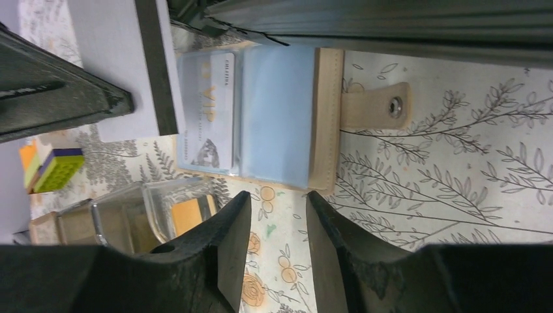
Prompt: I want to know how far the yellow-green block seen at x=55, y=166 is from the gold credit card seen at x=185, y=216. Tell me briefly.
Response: Approximately 23.4 centimetres.

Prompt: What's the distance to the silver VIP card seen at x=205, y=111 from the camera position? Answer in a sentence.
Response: Its depth is about 22.0 centimetres.

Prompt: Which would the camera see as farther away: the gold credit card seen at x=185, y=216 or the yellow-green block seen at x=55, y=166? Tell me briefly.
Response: Probably the yellow-green block.

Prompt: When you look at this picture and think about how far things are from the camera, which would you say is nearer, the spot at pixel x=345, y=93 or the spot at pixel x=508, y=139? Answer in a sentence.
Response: The nearer one is the spot at pixel x=508, y=139.

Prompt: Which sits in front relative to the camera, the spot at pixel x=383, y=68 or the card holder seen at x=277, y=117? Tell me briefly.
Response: The spot at pixel x=383, y=68, I think.

